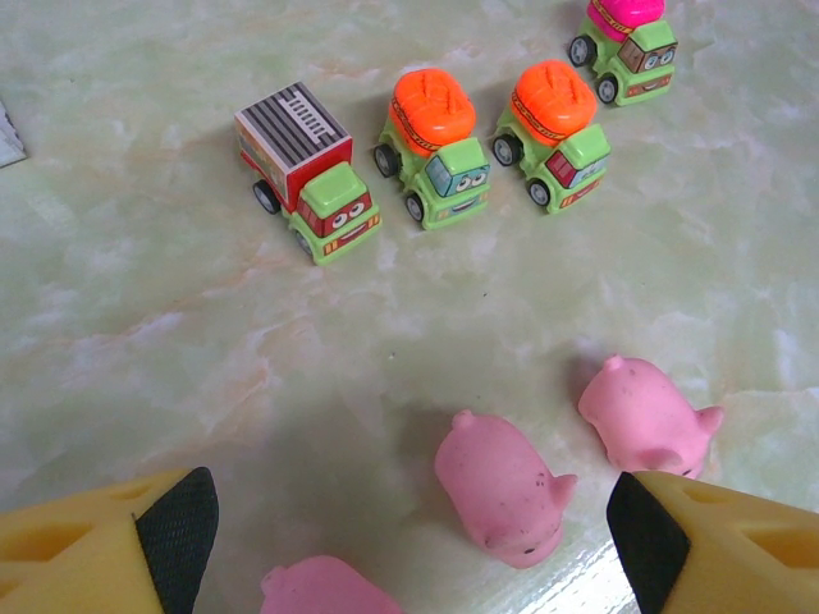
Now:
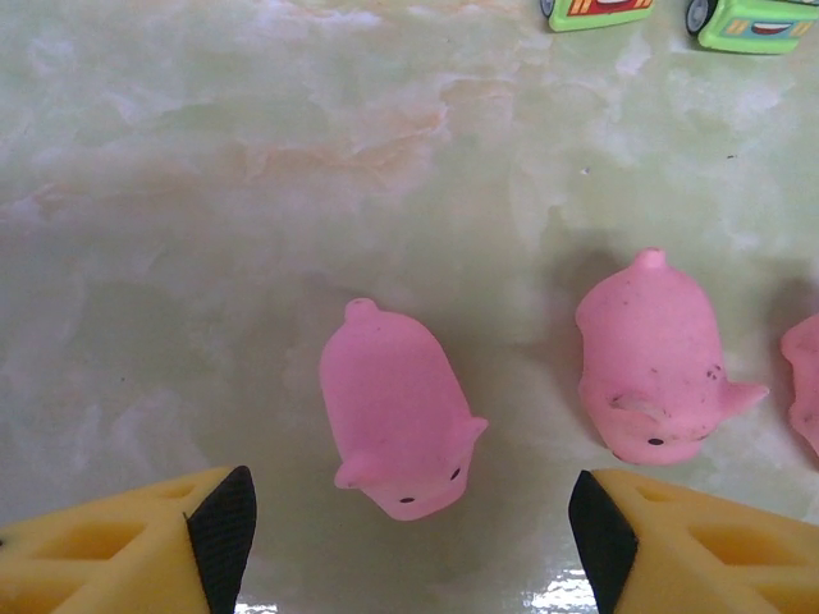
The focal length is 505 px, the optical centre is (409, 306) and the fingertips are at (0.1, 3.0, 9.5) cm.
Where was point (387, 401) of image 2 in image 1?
out of view
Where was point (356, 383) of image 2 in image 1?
out of view
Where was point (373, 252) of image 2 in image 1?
[261, 506]
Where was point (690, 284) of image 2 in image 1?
[498, 424]
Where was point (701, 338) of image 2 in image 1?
[522, 460]
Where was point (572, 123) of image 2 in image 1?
[366, 324]
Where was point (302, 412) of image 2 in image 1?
out of view
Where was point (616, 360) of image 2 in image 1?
[475, 509]
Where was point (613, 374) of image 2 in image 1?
[478, 519]
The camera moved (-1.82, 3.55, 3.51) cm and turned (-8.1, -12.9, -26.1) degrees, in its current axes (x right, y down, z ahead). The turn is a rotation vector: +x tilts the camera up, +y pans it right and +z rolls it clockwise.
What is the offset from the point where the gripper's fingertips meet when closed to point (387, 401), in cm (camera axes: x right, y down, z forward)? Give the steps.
Same point in image 1: out of view, so can't triangulate
Depth by eye ~ 10.6 cm
Right of the camera = (x - centre x) * depth / focal length = (387 - 409) * 10.6 / 505 = -0.5 cm
Down from the camera = (y - centre y) * depth / focal length = (401 - 306) * 10.6 / 505 = 2.0 cm
Offset = (right, down, depth) - fingertips = (-0.5, 2.0, 10.6) - (0.1, 3.0, 9.5) = (-0.6, -1.0, 1.1) cm
Is that point where the fingertips would close? maybe
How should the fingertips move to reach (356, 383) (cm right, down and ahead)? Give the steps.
Same point in image 1: out of view, so can't triangulate
Depth by eye ~ 10.7 cm
Right of the camera = (x - centre x) * depth / focal length = (356 - 409) * 10.7 / 505 = -1.1 cm
Down from the camera = (y - centre y) * depth / focal length = (383 - 306) * 10.7 / 505 = 1.6 cm
Offset = (right, down, depth) - fingertips = (-1.1, 1.6, 10.7) - (0.1, 3.0, 9.5) = (-1.2, -1.4, 1.2) cm
Is that point where the fingertips would close? no
